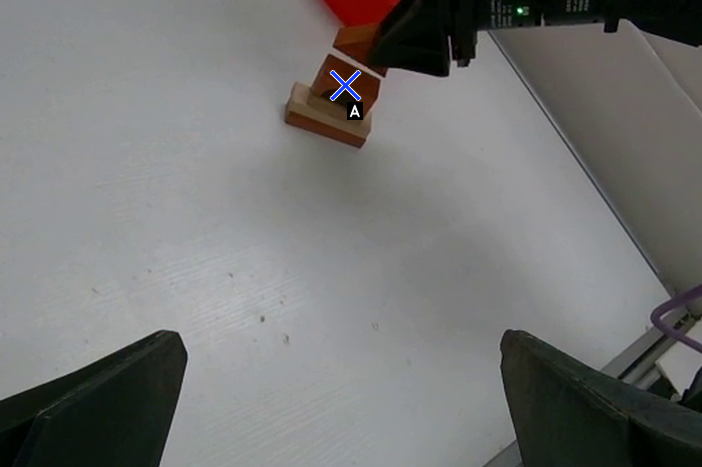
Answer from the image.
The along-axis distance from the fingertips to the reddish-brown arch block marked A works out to 15.6 inches.
